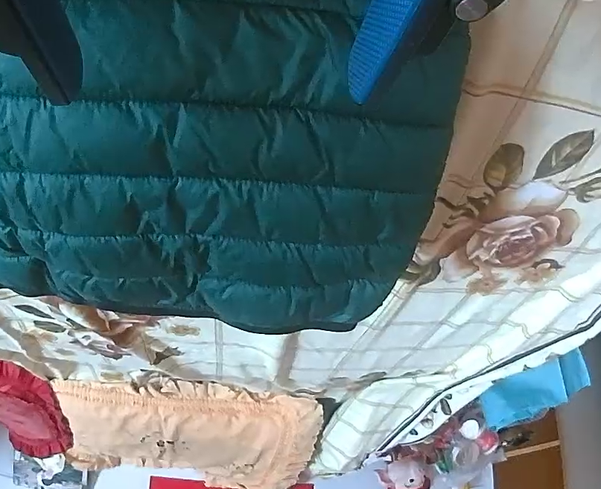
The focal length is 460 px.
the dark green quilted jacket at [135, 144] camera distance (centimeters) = 19.3
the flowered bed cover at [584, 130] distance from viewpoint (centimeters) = 32.7
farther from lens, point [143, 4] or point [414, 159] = point [414, 159]
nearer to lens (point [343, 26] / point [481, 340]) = point [343, 26]
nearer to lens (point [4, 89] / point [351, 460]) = point [4, 89]
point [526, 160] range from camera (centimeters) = 35.4
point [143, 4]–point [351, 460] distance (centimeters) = 116.6
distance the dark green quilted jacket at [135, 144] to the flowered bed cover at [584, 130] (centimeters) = 34.9
